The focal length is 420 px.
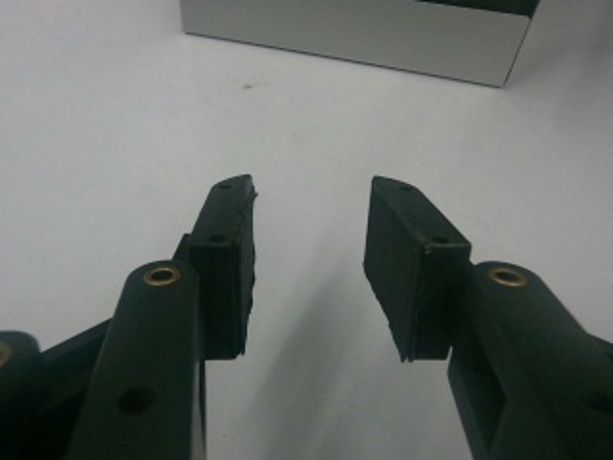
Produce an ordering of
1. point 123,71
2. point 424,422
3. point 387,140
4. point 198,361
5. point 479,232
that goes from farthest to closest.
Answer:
point 123,71
point 387,140
point 479,232
point 424,422
point 198,361

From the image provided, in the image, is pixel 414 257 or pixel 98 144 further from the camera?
pixel 98 144

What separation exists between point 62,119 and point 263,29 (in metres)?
0.103

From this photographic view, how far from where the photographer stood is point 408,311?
83mm

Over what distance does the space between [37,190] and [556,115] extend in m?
0.215

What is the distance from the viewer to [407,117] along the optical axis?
179 mm

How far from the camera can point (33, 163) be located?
16.7cm

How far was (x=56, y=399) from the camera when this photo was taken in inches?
2.34

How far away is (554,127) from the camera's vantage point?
6.90 inches

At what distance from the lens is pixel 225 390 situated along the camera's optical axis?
12.0cm

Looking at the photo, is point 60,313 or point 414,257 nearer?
point 414,257

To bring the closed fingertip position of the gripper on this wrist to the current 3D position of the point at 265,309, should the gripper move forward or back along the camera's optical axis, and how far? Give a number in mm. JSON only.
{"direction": "forward", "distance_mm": 26}

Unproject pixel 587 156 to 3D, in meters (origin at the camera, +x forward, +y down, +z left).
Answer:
(0.167, -0.029, -0.109)

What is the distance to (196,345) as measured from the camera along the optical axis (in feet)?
0.198

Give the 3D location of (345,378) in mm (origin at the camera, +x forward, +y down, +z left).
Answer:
(122, 43, -11)

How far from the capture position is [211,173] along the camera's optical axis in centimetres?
16.4

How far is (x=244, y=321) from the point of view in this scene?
0.084 metres

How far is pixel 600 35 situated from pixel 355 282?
0.181m

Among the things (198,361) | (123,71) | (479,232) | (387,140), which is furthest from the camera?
(123,71)

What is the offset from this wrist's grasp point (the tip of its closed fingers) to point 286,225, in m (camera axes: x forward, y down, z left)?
(0.043, 0.003, 0.007)

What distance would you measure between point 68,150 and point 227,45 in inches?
3.68

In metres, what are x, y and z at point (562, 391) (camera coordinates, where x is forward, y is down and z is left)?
(0.054, 0.021, -0.032)

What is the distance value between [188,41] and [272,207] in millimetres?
116

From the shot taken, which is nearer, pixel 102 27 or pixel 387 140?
pixel 387 140

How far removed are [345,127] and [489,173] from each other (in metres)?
0.059

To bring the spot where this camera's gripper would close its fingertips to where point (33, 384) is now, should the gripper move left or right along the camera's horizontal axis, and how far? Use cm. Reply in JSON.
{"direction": "left", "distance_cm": 3.7}

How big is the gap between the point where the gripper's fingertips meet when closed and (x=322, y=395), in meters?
0.054
